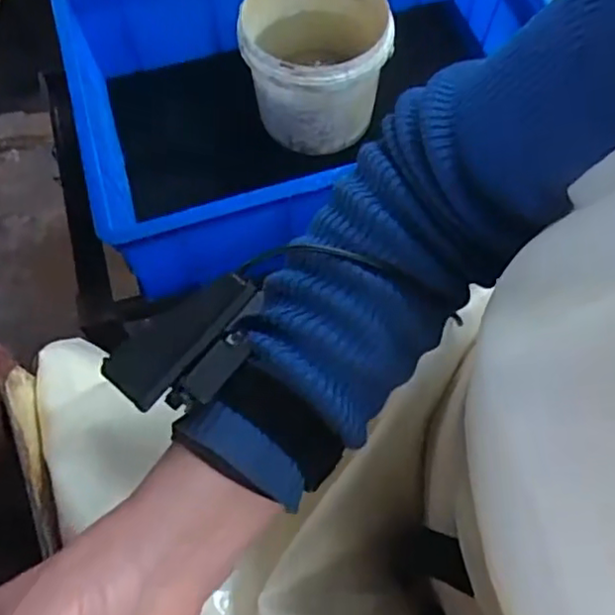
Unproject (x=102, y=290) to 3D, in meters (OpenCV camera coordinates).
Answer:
(-0.219, -0.019, 0.697)

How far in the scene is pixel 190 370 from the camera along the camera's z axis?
10.85 inches

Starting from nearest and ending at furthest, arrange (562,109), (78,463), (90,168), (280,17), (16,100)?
(562,109)
(78,463)
(90,168)
(280,17)
(16,100)

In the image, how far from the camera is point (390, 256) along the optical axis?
0.983 ft

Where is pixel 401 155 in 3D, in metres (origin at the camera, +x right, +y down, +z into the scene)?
(0.045, -0.072, 0.301)

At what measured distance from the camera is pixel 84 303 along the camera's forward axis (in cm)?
67.6

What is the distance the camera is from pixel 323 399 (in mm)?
290

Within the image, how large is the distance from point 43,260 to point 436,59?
3.111 ft

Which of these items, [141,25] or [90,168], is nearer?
[90,168]

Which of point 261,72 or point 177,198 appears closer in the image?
point 261,72

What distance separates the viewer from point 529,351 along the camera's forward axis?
209 millimetres

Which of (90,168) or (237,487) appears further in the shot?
(90,168)

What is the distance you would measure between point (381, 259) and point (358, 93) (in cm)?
40.8

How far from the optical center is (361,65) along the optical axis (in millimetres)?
626

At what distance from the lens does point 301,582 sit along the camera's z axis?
394 mm

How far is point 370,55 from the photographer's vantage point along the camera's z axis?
623 millimetres

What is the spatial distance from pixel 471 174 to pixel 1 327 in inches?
53.88

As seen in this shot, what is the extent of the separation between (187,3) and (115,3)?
8.7 centimetres

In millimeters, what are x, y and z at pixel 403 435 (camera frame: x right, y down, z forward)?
(62, 81, 419)

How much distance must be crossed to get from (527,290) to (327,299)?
0.092m

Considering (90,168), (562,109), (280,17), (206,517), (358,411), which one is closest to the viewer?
(562,109)

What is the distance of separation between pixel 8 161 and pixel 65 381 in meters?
1.225

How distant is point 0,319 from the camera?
141.7 centimetres
